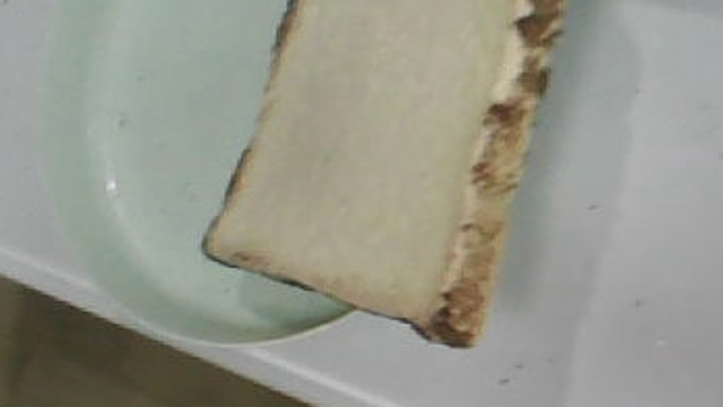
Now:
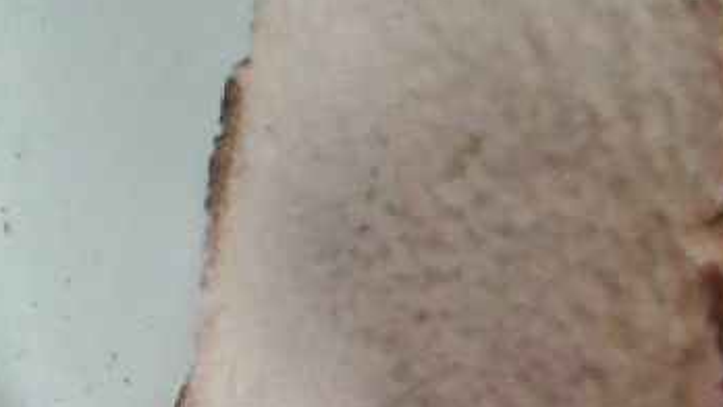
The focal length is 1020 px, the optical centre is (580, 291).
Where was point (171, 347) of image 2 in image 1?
[224, 175]
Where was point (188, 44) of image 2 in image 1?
[264, 4]
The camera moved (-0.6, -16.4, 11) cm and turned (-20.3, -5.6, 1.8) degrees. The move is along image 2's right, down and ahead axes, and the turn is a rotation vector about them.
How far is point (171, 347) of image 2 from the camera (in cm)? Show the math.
In image 1: (224, 175)
Lens distortion: small
Corrected for the turn = (224, 175) rotated by (20.3, 5.6, -1.8) degrees = (292, -203)
Disparity in y = -203 − 347 = -550 px
Pixels from centre = -203 − 291 = -494 px
Depth = (focal length × move down − pixels from centre × move ahead) / disparity = (1020 × (-16.4) − (-494) × 11) / (-550) = (-16728 − (-5434)) / (-550) = -11294 / (-550) = 20.5 cm
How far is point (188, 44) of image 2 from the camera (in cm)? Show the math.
In image 1: (264, 4)
Lens distortion: small
Corrected for the turn = (264, 4) rotated by (20.3, 5.6, -1.8) degrees = (308, -423)
Disparity in y = -423 − 44 = -467 px
Pixels from centre = -423 − 291 = -714 px
Depth = (focal length × move down − pixels from centre × move ahead) / disparity = (1020 × (-16.4) − (-714) × 11) / (-467) = (-16728 − (-7854)) / (-467) = -8874 / (-467) = 19.0 cm
